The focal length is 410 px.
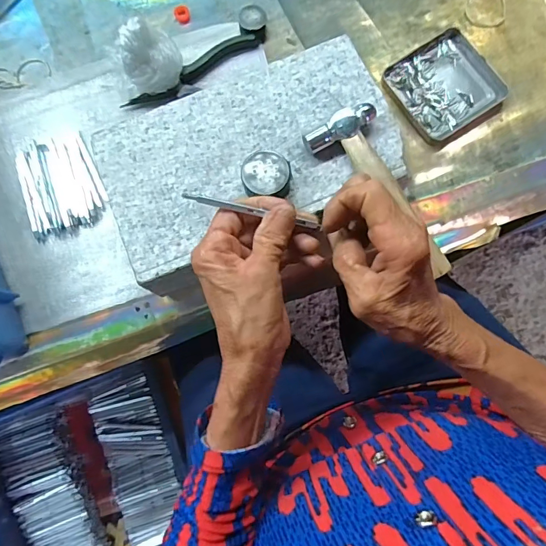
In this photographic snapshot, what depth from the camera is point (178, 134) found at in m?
0.349

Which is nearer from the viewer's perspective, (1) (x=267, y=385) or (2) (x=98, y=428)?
(1) (x=267, y=385)

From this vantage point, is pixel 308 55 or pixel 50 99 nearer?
pixel 308 55

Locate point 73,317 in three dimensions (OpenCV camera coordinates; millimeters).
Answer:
(-196, 44, 401)

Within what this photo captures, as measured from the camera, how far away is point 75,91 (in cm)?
44.6

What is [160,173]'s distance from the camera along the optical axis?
1.122 ft

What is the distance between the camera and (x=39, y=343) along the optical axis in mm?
401

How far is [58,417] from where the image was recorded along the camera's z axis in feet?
2.035

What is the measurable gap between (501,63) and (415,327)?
1.153 feet

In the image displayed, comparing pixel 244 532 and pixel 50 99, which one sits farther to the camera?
pixel 50 99

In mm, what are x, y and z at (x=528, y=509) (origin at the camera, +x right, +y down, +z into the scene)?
(130, 121, 209)

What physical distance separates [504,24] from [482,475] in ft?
1.502

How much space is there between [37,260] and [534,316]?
0.962 metres

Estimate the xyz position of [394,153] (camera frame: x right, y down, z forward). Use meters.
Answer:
(0.100, -0.099, 0.338)

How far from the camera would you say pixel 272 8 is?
458mm

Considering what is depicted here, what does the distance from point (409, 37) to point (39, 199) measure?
43.0 centimetres

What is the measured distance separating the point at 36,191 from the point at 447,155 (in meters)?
0.424

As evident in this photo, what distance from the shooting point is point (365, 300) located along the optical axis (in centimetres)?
24.5

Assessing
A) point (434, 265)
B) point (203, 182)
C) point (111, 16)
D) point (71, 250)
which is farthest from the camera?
point (111, 16)

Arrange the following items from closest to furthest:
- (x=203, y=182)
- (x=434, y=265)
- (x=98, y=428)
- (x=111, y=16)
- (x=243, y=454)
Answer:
1. (x=243, y=454)
2. (x=434, y=265)
3. (x=203, y=182)
4. (x=111, y=16)
5. (x=98, y=428)

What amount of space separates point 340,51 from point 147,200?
212 millimetres

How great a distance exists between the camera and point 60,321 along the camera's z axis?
0.402 m

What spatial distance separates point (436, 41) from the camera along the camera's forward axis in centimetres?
44.1
